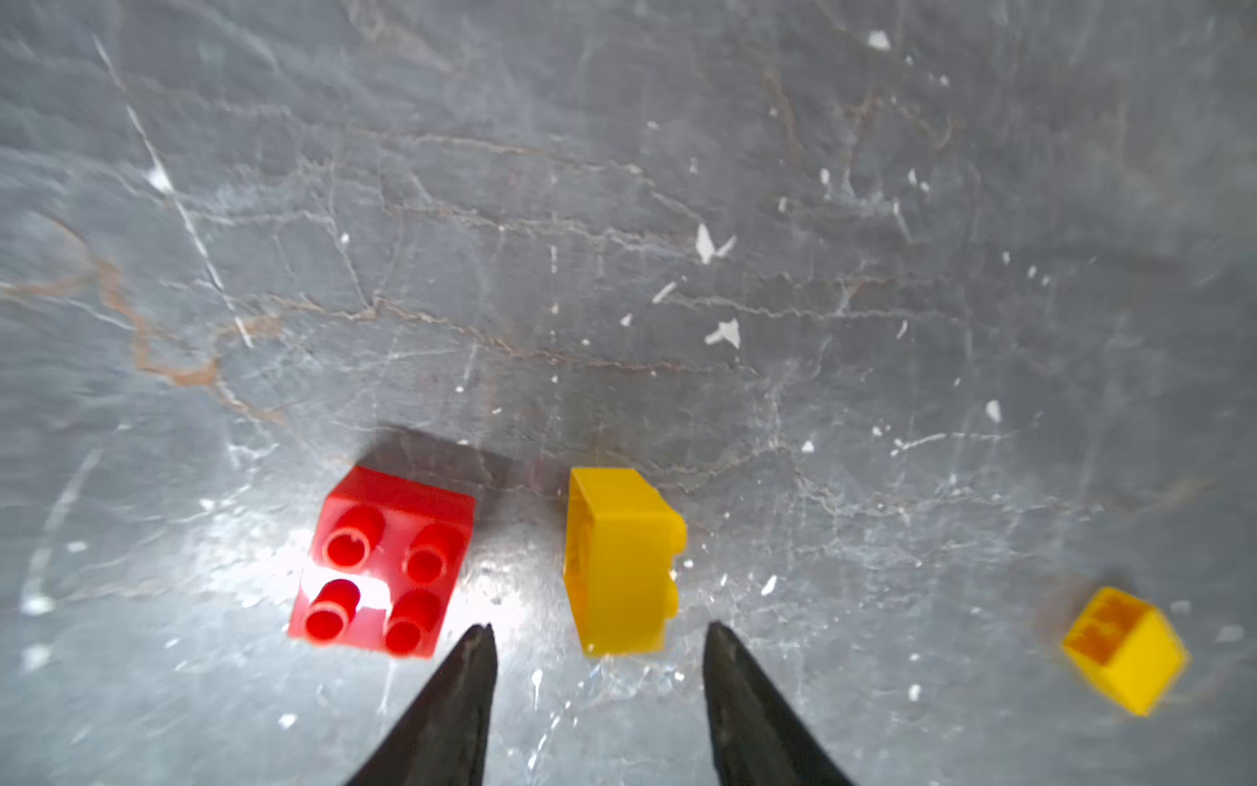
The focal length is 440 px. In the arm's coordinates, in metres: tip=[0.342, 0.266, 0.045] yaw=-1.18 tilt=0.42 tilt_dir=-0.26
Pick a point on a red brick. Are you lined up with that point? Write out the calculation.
Red brick: pixel (385, 561)
Spot straight below the gripper: (607, 643)
Error right in the picture ≈ -0.047 m
Error up in the picture ≈ 0.015 m
Picture right, in the arm's axes = (cos(yaw), sin(yaw)) = (cos(-1.18), sin(-1.18)) = (0.381, -0.925)
Picture up, in the arm's axes = (-sin(yaw), cos(yaw)) = (0.925, 0.381)
Move = error right · picture right + error up · picture up = -0.047 · (0.381, -0.925) + 0.015 · (0.925, 0.381) = (-0.004, 0.049) m
New position = tip + move = (0.342, 0.266) + (-0.004, 0.049) = (0.338, 0.315) m
Length of the move = √((-0.004)² + 0.049²) = 0.049 m
Lined up (within 0.02 m)? 0.049 ≥ 0.02, so no
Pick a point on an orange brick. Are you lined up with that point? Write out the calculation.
Orange brick: pixel (622, 564)
Spot straight below the gripper: (607, 643)
Error right in the picture ≈ 0.002 m
Error up in the picture ≈ 0.016 m
Picture right, in the arm's axes = (cos(yaw), sin(yaw)) = (cos(-1.18), sin(-1.18)) = (0.381, -0.925)
Picture up, in the arm's axes = (-sin(yaw), cos(yaw)) = (0.925, 0.381)
Move = error right · picture right + error up · picture up = 0.002 · (0.381, -0.925) + 0.016 · (0.925, 0.381) = (0.016, 0.004) m
New position = tip + move = (0.342, 0.266) + (0.016, 0.004) = (0.358, 0.270) m
Length of the move = √(0.016² + 0.004²) = 0.016 m
Lined up (within 0.02 m)? 0.016 < 0.02, so yes
